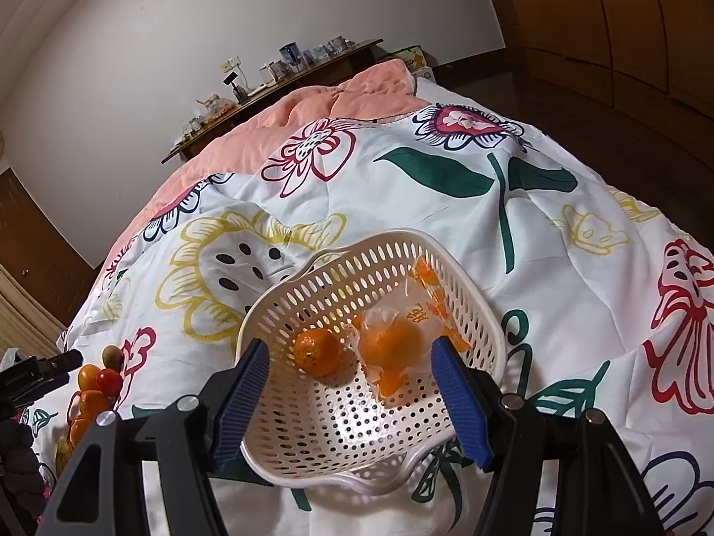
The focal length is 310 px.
The mandarin has a width of 4.2 cm.
The camera is separated from the plastic-wrapped orange by 19.5 cm.
Measured from the camera, the closer of the mandarin and the white perforated basket is the white perforated basket.
The distance from the plastic-wrapped orange at x=392, y=348 to the mandarin at x=318, y=345 is 6.8 cm.
